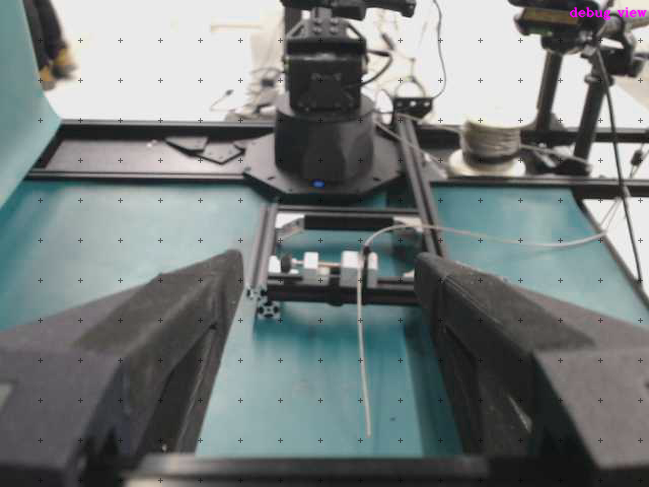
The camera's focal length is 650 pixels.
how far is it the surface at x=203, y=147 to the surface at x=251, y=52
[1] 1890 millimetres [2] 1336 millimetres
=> [1]
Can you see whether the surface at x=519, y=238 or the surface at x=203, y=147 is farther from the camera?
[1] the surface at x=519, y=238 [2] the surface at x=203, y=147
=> [2]
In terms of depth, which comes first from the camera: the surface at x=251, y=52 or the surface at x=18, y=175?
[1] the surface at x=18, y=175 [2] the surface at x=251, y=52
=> [1]
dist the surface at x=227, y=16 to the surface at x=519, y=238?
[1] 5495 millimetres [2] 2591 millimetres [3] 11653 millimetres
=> [2]
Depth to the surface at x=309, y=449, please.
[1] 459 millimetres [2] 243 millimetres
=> [1]
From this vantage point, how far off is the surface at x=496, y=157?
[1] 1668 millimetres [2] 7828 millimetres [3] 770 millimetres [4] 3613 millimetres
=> [3]
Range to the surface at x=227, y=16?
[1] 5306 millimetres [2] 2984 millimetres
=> [2]
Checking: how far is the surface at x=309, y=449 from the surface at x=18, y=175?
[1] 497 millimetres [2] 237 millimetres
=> [1]
